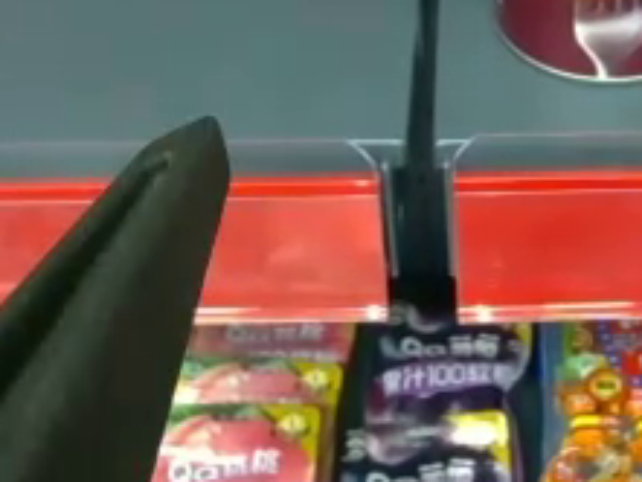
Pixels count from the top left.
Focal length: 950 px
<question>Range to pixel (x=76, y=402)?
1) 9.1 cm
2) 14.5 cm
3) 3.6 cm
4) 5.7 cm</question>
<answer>1)</answer>
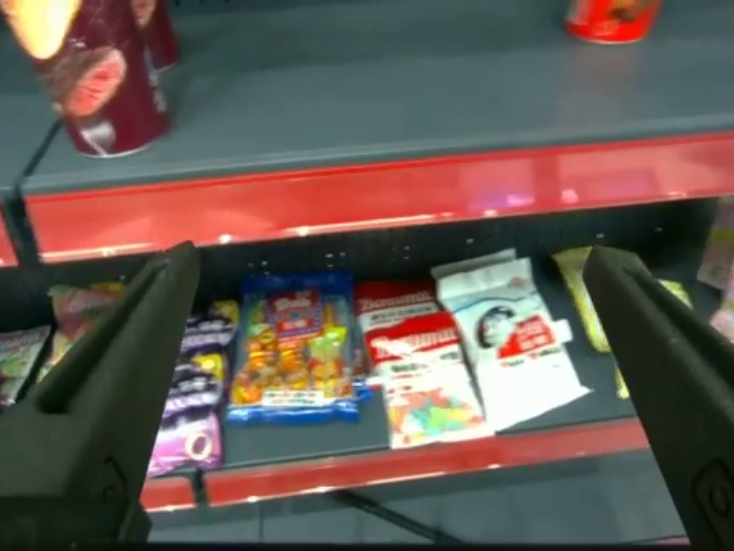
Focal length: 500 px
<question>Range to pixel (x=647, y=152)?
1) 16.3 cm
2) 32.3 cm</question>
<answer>2)</answer>
